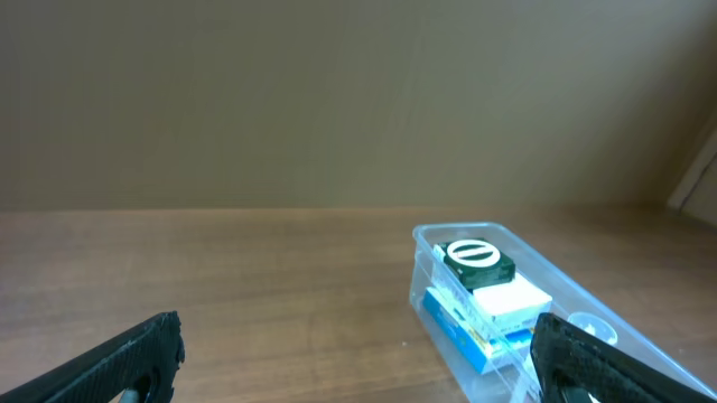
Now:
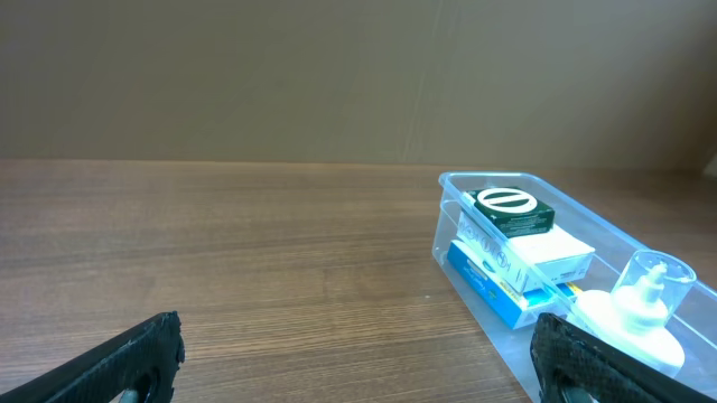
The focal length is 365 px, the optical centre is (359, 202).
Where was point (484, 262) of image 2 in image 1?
[455, 310]
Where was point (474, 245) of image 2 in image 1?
[446, 293]
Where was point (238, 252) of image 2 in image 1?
[227, 304]
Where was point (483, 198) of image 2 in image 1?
[452, 251]
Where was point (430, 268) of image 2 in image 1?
[407, 314]
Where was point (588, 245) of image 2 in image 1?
[547, 294]
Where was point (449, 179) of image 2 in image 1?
[422, 233]
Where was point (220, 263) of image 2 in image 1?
[210, 316]
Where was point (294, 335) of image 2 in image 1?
[280, 387]
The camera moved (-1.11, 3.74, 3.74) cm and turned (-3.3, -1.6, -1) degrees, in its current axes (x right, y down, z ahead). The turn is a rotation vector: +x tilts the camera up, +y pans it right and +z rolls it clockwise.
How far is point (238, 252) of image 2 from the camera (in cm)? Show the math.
In image 1: (227, 304)
Lens distortion: small
Without the rotation = (227, 304) rotated by (3.3, 1.6, 1) degrees = (239, 279)
Parallax in y = 279 - 252 = 27 px
Pixels from centre = 279 - 202 = 77 px
Depth = (focal length * move down - pixels from centre * move ahead) / parallax = (365 * 3.74 - 77 * 3.74) / 27 = (1365.1 - 287.98) / 27 = 1077.12 / 27 = 39.9 cm
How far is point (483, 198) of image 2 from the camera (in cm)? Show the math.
In image 1: (452, 251)
Lens distortion: small
Without the rotation = (452, 251) rotated by (3.3, 1.6, 1) degrees = (462, 232)
Parallax in y = 232 - 198 = 34 px
Pixels from centre = 232 - 202 = 30 px
Depth = (focal length * move down - pixels from centre * move ahead) / parallax = (365 * 3.74 - 30 * 3.74) / 34 = (1365.1 - 112.2) / 34 = 1252.9 / 34 = 36.9 cm
